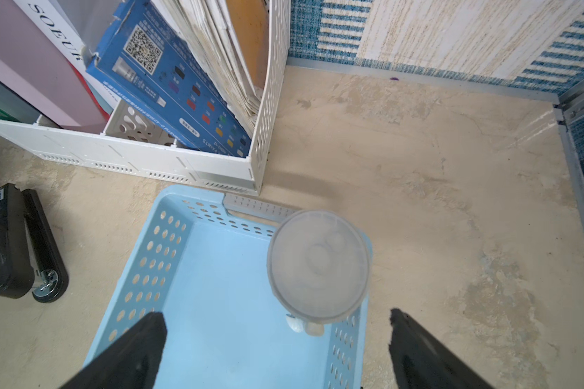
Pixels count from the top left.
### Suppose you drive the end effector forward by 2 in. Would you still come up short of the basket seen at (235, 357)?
yes

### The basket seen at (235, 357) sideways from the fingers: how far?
Maybe 47 mm left.

